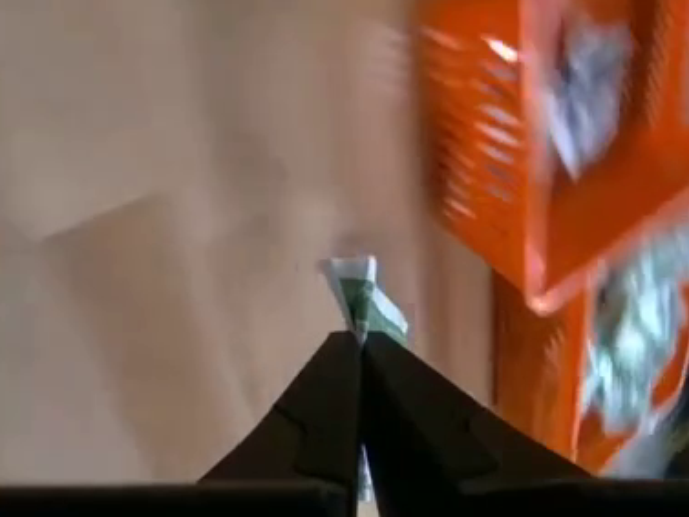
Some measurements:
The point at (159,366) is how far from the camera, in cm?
20.0
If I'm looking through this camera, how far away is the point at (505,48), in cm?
18.3
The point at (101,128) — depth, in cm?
15.6
